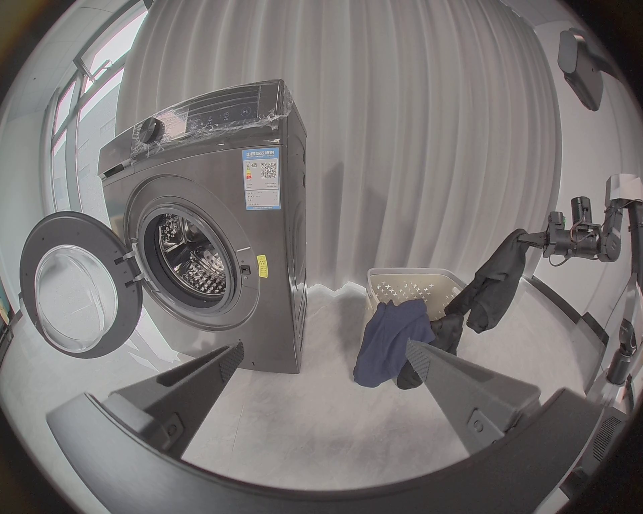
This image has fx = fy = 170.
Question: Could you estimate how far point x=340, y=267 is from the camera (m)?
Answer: 0.992 metres

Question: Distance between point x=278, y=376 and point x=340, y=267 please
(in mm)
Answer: 638 millimetres

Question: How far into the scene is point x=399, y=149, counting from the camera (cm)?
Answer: 68.3 centimetres

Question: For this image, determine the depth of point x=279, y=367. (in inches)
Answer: 21.4 inches

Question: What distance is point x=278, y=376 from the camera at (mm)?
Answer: 570 millimetres

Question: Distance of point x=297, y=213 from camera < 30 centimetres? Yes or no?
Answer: no

